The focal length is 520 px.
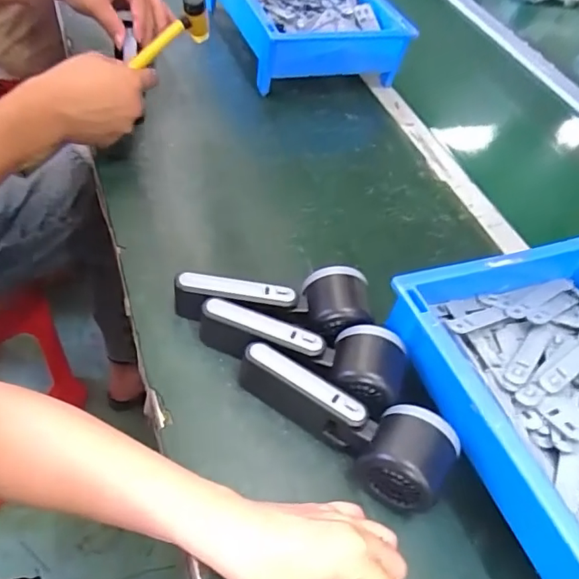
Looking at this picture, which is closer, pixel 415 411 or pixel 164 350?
pixel 415 411

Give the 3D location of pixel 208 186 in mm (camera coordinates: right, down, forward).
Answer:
(-89, -112, 570)

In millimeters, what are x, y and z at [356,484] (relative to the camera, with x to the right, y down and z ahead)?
(49, 145, 384)

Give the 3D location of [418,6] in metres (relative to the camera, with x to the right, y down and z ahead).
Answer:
(0.331, -0.737, 1.436)

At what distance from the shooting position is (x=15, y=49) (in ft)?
3.629

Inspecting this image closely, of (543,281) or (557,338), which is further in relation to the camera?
(543,281)

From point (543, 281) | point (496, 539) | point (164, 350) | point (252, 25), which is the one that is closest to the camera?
point (496, 539)

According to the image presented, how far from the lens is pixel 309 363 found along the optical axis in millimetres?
400

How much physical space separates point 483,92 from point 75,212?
1.640 m

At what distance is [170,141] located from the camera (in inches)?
23.85

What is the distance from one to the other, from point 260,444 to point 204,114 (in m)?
0.448

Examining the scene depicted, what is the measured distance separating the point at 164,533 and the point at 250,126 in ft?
1.675

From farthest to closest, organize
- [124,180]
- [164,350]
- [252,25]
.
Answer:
1. [252,25]
2. [124,180]
3. [164,350]

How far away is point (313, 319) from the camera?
1.403 ft

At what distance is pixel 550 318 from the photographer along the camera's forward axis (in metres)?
0.442

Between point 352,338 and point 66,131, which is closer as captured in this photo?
point 352,338

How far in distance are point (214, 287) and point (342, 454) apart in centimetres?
16.6

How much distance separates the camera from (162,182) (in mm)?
554

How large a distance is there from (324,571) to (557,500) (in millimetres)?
153

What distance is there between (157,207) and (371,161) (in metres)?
0.276

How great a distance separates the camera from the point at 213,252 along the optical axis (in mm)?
524

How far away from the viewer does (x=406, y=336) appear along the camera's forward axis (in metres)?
0.421

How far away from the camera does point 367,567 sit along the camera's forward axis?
11.28 inches
